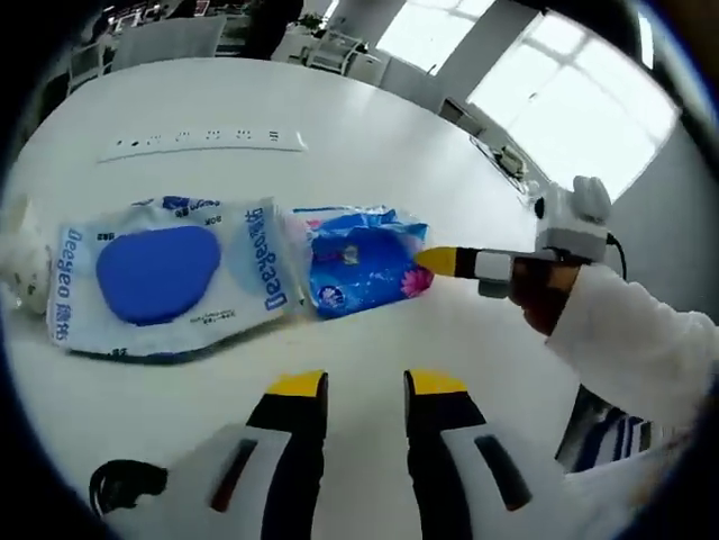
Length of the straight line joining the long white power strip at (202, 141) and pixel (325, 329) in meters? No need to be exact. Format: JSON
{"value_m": 0.26}

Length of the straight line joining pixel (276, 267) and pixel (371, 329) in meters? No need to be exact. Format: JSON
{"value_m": 0.09}

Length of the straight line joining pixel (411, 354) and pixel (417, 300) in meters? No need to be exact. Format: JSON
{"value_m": 0.06}

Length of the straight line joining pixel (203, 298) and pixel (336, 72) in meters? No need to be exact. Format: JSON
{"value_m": 3.21}

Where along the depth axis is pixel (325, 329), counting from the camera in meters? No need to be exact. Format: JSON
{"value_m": 0.17}

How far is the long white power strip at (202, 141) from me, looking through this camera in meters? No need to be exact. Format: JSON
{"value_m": 0.21}

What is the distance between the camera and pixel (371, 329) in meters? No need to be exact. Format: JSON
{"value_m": 0.19}

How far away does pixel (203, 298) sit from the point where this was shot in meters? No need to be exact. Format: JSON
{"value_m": 0.13}

